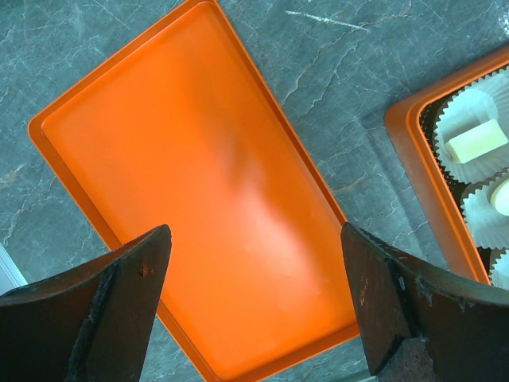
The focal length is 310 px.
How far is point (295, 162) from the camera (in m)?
0.272
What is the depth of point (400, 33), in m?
0.243
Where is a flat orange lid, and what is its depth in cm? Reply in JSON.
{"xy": [199, 183], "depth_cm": 28.3}
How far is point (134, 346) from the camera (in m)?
0.106
